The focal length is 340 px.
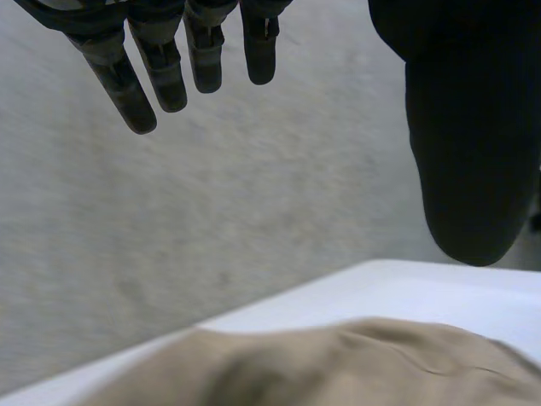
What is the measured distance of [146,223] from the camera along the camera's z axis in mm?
629

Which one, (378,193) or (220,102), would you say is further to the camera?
(378,193)

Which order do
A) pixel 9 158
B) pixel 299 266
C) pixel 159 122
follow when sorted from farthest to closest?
1. pixel 299 266
2. pixel 159 122
3. pixel 9 158

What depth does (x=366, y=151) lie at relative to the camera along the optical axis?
94.3 cm

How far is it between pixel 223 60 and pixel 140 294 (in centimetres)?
51.7

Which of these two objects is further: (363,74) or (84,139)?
(363,74)

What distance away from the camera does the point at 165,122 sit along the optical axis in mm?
662

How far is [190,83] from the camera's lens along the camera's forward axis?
691 millimetres

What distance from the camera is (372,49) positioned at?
985 mm

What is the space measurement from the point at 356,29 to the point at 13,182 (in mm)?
908

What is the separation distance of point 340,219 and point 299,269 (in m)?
0.178

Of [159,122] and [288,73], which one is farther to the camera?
[288,73]

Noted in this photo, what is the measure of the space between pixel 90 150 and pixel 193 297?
0.333 metres

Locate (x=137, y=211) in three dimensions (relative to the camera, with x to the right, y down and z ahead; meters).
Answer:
(-0.247, 0.017, 0.624)

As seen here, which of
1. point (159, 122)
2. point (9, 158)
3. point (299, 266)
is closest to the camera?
point (9, 158)

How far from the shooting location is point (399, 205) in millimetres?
1000

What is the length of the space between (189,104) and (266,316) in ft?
1.477

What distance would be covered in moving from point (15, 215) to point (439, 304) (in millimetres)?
685

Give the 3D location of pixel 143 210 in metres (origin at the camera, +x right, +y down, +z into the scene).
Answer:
(-0.238, 0.014, 0.629)

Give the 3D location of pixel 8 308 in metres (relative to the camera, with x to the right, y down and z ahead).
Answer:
(-0.408, 0.164, 0.516)

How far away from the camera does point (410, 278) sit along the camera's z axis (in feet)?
2.256

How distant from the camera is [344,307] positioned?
1.962ft

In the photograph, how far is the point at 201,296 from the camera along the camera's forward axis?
67.3 cm
